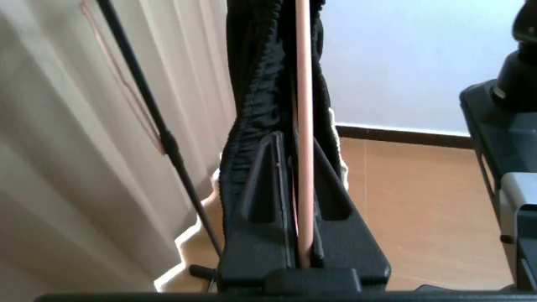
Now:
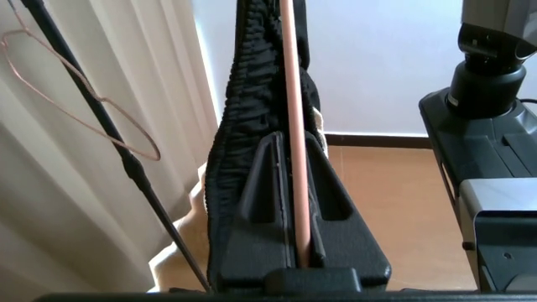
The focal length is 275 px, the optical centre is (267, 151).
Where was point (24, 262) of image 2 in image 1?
[70, 226]
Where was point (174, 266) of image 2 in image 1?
[197, 244]
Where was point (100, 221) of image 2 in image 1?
[134, 195]
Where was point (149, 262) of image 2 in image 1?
[175, 240]
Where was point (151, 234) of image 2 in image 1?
[178, 213]
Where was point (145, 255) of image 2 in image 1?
[172, 233]
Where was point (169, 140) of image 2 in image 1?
[198, 124]
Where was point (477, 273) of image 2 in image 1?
[515, 268]
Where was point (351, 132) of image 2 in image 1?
[378, 125]
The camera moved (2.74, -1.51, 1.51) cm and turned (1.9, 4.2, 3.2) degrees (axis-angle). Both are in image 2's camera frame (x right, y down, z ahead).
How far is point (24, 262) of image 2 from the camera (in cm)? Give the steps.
In image 1: (70, 226)
Lens distortion: small
With the camera's turn undone = (70, 226) rotated by (-1.9, -4.2, -3.2) degrees = (41, 253)
Shift in x = 41 - 24 = 17 px
Pixels from centre = 41 - 267 = -226 px
Depth = (focal length * move right - pixels from centre * move ahead) / shift = (275 * 2.74 - (-226) * 1.51) / 17 = (753.5 - (-341.26)) / 17 = 1094.76 / 17 = 64.4 cm
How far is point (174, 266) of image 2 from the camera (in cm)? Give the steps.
In image 1: (197, 244)
Lens distortion: small
With the camera's turn undone = (197, 244) rotated by (-1.9, -4.2, -3.2) degrees = (180, 261)
Shift in x = 180 - 174 = 6 px, too small to triangulate
Depth by eye ~ 128.2 cm
